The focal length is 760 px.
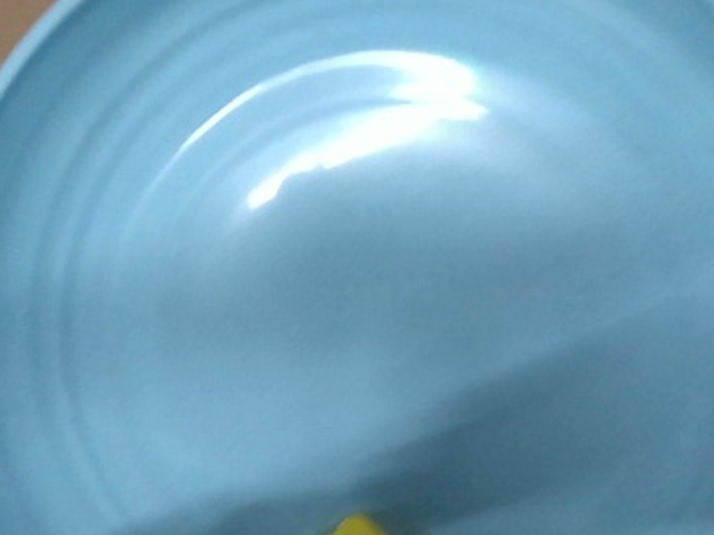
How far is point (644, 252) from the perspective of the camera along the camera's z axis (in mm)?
168

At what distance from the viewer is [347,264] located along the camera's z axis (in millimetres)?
173

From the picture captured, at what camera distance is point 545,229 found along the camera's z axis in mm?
170

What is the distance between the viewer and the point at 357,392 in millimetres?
177

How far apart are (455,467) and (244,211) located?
0.253ft

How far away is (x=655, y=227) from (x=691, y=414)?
0.044 metres

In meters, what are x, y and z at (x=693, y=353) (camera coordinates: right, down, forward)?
(0.077, 0.020, 0.170)

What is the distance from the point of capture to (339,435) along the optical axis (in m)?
0.178

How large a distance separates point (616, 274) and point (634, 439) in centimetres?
4.0

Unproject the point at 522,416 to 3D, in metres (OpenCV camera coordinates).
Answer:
(0.039, 0.035, 0.176)

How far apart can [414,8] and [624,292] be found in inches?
3.05

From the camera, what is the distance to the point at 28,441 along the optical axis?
0.170m

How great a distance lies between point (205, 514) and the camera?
18.1cm

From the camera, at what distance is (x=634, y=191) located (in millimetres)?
167

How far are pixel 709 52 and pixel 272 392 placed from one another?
11.8cm

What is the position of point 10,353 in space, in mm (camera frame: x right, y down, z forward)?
(-75, 19, 167)

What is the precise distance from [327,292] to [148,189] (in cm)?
4.5

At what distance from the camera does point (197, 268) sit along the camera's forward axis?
174 millimetres
